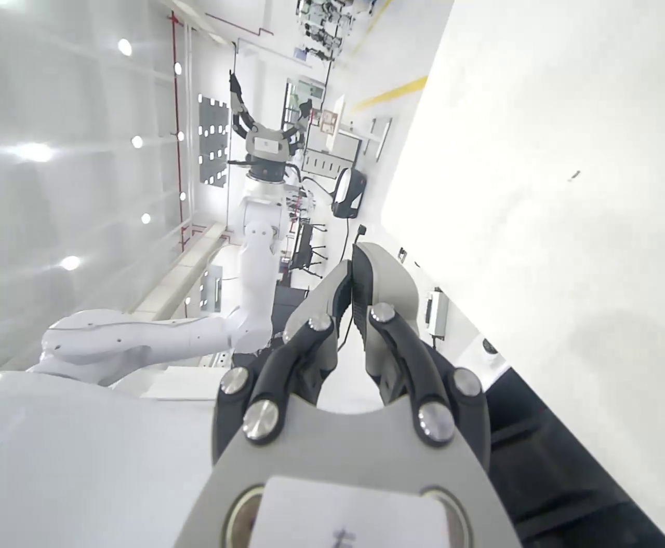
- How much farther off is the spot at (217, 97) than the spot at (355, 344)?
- 3.81 m
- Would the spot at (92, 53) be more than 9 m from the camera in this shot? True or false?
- false
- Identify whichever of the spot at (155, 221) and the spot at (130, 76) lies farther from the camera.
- the spot at (155, 221)
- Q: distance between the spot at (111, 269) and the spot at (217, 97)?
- 5.03 m
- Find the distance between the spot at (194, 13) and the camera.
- 5.02 m
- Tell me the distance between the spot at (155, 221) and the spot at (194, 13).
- 4.80 m
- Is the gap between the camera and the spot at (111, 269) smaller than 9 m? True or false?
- true
